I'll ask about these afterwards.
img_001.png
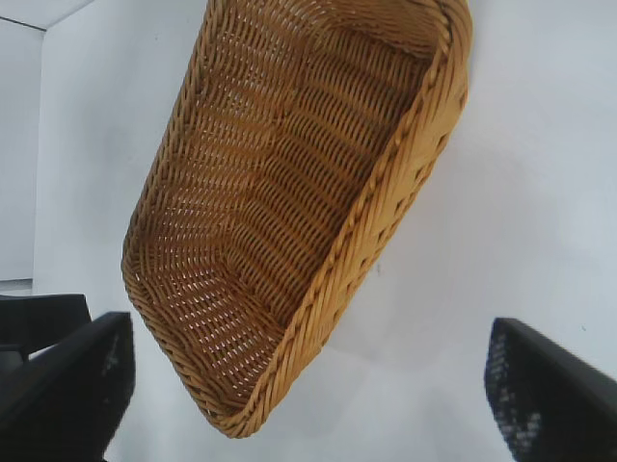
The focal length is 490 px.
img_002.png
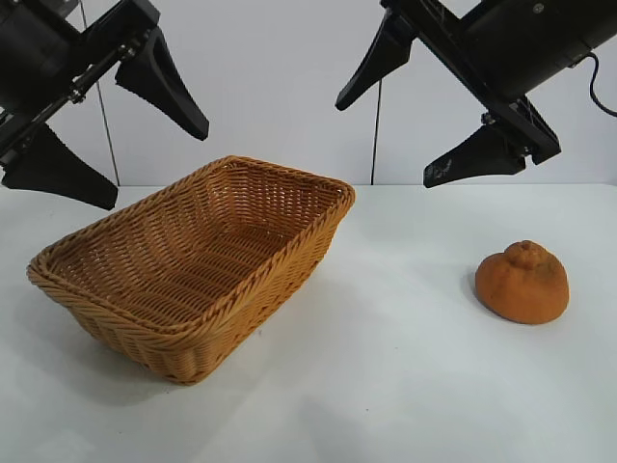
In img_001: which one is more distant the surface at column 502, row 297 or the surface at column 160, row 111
The surface at column 160, row 111, I'd say.
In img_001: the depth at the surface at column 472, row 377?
Its depth is about 293 mm.
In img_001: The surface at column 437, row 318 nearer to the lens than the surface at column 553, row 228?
no
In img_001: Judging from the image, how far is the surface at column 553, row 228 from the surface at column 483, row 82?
I get 91 mm.
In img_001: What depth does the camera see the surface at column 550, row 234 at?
Looks like 263 mm.
